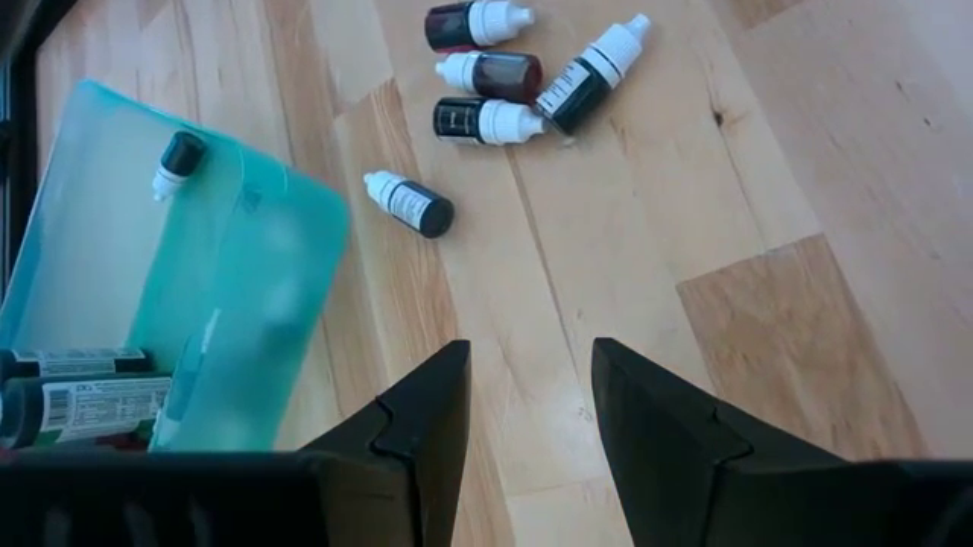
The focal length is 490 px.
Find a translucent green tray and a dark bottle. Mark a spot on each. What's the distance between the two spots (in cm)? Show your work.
Translucent green tray: pixel (187, 278), depth ~ 31.6 cm
Dark bottle: pixel (491, 75), depth ~ 19.7 cm
Offset in the image plane ~ 21.2 cm
Depth offset = 31.6 - 19.7 = 11.9 cm
Straight-line distance = sqrt(offset in the image plane**2 + depth offset**2) = sqrt(21.2**2 + 11.9**2) = 24.3 cm
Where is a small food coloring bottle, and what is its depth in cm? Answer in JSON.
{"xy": [467, 25], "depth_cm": 20.7}
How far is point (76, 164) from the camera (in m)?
0.289
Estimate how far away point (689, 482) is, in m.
0.065
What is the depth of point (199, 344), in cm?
20.0
